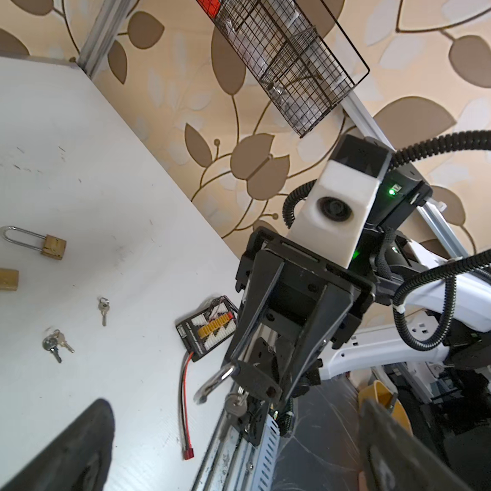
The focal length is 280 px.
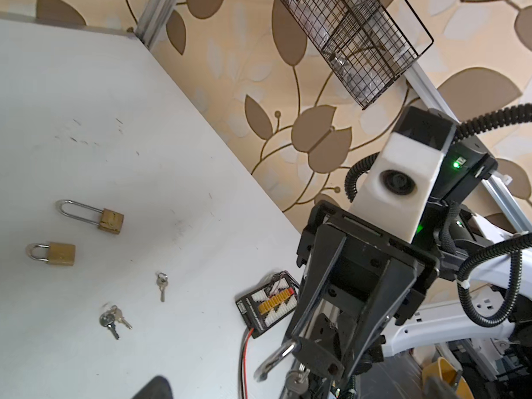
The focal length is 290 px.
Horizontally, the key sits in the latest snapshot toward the left.
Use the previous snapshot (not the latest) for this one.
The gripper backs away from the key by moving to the right.
